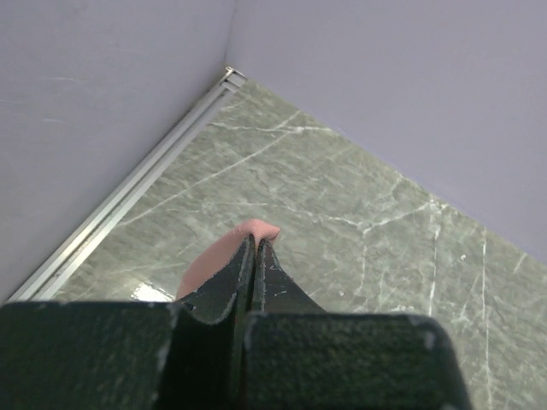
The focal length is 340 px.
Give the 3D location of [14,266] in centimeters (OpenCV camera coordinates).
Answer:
(-30.2, 6.9, 38.7)

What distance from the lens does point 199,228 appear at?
48.1 centimetres

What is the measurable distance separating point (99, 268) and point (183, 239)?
111 mm

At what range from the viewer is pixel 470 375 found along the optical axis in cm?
49.8

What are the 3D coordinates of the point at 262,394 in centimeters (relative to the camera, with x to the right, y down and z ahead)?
(-0.1, 1.6, 2.9)

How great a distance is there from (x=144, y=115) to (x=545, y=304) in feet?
2.451

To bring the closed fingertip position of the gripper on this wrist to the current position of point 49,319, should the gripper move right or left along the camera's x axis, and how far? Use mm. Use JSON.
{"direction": "left", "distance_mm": 16}

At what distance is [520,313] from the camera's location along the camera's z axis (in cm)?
56.9

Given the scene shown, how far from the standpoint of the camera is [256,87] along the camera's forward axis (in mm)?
625

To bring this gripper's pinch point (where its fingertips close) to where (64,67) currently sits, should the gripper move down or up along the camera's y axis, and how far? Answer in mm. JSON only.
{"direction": "up", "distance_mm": 144}

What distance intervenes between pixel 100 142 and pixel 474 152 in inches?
21.88

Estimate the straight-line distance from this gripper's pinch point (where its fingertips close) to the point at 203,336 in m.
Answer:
0.105

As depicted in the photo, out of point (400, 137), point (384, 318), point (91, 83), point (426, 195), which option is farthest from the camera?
point (426, 195)

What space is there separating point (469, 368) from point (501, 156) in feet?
1.087

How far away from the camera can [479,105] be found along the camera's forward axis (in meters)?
0.482

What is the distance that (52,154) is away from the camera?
34.5 centimetres

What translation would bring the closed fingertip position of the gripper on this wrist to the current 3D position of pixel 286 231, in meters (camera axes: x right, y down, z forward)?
(0.028, 0.020, 0.367)

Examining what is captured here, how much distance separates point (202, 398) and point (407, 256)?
55.9cm

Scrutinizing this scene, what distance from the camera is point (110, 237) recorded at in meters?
0.443

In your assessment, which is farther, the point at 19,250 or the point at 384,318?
the point at 19,250

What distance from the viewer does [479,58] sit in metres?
0.439

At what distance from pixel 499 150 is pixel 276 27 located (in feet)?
1.328

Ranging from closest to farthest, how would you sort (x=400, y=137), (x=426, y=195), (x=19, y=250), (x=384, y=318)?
(x=384, y=318)
(x=19, y=250)
(x=400, y=137)
(x=426, y=195)

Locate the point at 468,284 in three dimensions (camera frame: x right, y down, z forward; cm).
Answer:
(33.6, 13.3, 56.6)

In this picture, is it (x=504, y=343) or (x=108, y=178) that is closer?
(x=108, y=178)

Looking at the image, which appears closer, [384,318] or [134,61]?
[384,318]

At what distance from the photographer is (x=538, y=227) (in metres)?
0.583
